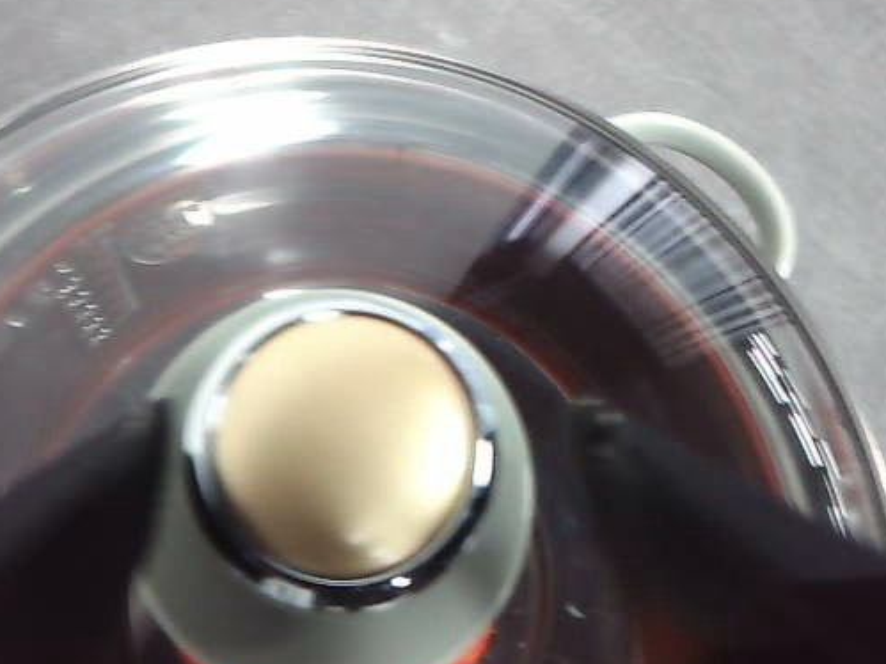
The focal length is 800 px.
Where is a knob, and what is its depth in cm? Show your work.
Location: (347, 444)
Opposite edges: (252, 535), (436, 352)
Size in pixels = √((436 - 252)² + (535 - 352)²) = 260 px
Physical size ≈ 3.9 cm
Depth = focal length × physical size / size in pixels = 800 × 3.9 / 260 = 12.0 cm
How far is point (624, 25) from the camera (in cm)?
42.6
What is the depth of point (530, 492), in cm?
14.3
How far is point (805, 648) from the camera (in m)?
0.076
